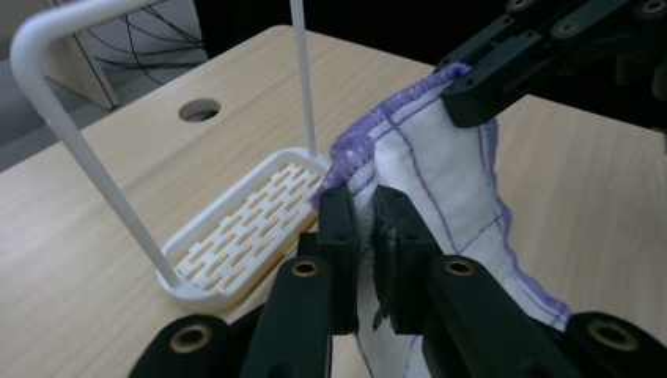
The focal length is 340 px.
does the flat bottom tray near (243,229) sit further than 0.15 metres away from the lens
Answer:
Yes.
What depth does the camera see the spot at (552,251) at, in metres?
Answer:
~0.275 metres.
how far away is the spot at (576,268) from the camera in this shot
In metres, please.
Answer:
~0.265 metres.
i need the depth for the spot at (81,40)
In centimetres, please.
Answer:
~127.8 centimetres.
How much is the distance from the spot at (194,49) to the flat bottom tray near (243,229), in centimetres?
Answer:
~188.1 centimetres.
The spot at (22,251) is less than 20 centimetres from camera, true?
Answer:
No.
